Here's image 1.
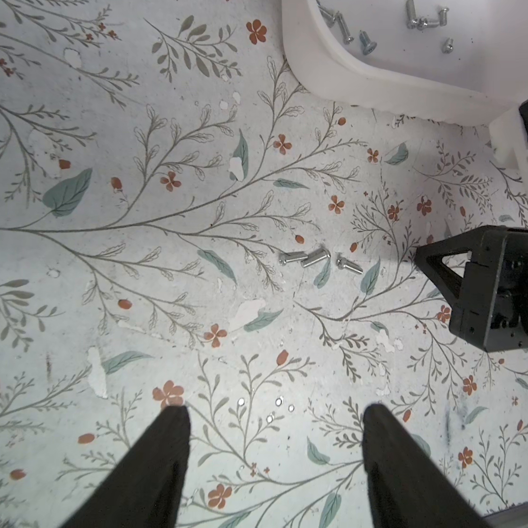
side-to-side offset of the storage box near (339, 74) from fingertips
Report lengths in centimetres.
3.7 cm right.
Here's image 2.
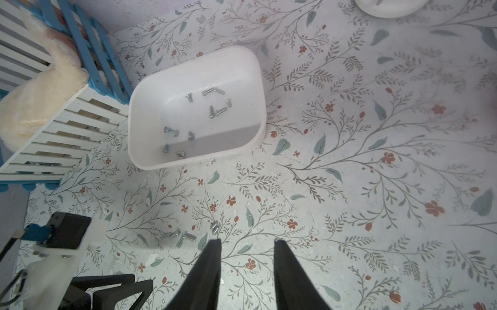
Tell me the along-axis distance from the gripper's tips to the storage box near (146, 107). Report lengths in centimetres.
28.0 cm.
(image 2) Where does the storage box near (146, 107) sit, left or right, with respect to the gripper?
Left.
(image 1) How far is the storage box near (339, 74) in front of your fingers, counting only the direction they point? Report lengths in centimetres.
16.4 cm.
